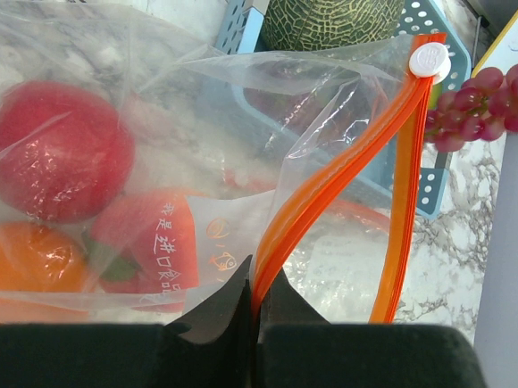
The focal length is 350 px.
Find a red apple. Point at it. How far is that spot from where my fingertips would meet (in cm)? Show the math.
Where the fingertips would meet: at (260, 262), depth ≈ 14.9 cm
Red apple: at (56, 152), depth ≈ 22.1 cm
Ahead = object depth - fingertip depth = 22.1 - 14.9 = 7.2 cm
Right of the fingertips ≈ -13.4 cm
Down from the fingertips ≈ -6.1 cm
Total distance = sqrt(ahead^2 + right^2 + down^2) = sqrt(7.2^2 + (-13.4)^2 + (-6.1)^2) = 16.4 cm
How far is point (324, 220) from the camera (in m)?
0.405
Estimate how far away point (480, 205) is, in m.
0.679
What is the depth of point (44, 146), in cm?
21.7
